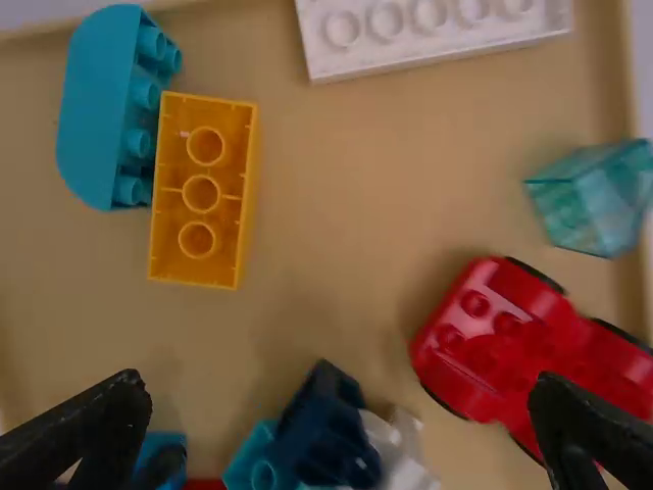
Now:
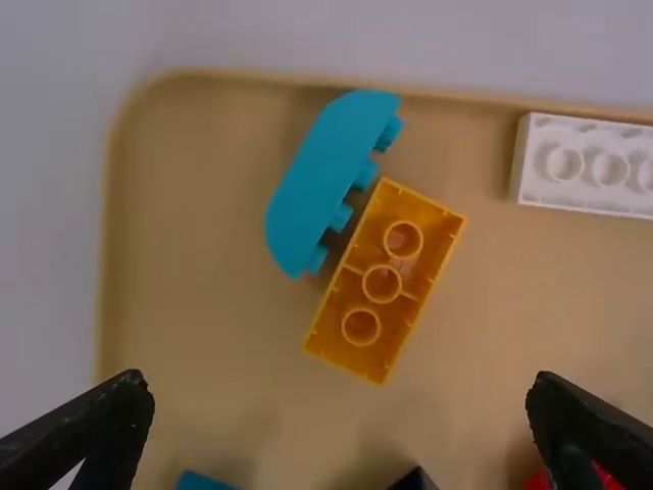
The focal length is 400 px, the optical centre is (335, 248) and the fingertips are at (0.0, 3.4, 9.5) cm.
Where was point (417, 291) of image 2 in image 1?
[236, 190]
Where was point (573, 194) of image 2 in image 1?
[364, 54]
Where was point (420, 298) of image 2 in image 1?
[240, 195]
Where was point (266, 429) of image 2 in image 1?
[169, 367]
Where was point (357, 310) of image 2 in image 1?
[188, 225]
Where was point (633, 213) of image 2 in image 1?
[427, 55]
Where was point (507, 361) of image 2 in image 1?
[365, 233]
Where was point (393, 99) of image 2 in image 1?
[134, 9]
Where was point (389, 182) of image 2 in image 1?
[170, 94]
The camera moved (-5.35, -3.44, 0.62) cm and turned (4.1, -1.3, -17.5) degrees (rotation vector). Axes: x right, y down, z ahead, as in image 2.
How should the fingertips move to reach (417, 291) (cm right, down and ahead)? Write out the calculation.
Match in image 1: (236, 190)
Lens distortion: small
Without the rotation = (236, 190) rotated by (-4.1, 1.3, 17.5) degrees = (264, 194)
Parallax in x = 264 - 417 = -153 px
Pixels from centre = 264 - 335 = -71 px
Depth = (focal length * move right - pixels from centre * move ahead) / parallax = (400 * (-5.35) - (-71) * 0.62) / (-153) = (-2140 - (-44.02)) / (-153) = -2095.98 / (-153) = 13.7 cm
Right of the camera = (x - centre x) * depth / focal length = (417 - 335) * 13.7 / 400 = 2.8 cm
Down from the camera = (y - centre y) * depth / focal length = (291 - 248) * 13.7 / 400 = 1.5 cm
Offset = (right, down, depth) - fingertips = (2.8, 1.5, 13.7) - (0.0, 3.4, 9.5) = (2.8, -1.9, 4.2) cm
If I closed now, would that point be between the fingertips? no
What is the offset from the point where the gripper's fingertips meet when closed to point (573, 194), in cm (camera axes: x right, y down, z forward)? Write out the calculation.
Match in image 1: (364, 54)
Lens distortion: small
Without the rotation = (364, 54) rotated by (-4.1, 1.3, 17.5) degrees = (423, 106)
Parallax in x = 423 - 573 = -150 px
Pixels from centre = 423 - 335 = 88 px
Depth = (focal length * move right - pixels from centre * move ahead) / parallax = (400 * (-5.35) - 88 * 0.62) / (-150) = (-2140 - 54.56) / (-150) = -2194.56 / (-150) = 14.6 cm
Right of the camera = (x - centre x) * depth / focal length = (573 - 335) * 14.6 / 400 = 8.7 cm
Down from the camera = (y - centre y) * depth / focal length = (194 - 248) * 14.6 / 400 = -2.0 cm
Offset = (right, down, depth) - fingertips = (8.7, -2.0, 14.6) - (0.0, 3.4, 9.5) = (8.7, -5.4, 5.1) cm
If I closed now, would that point be between the fingertips? no
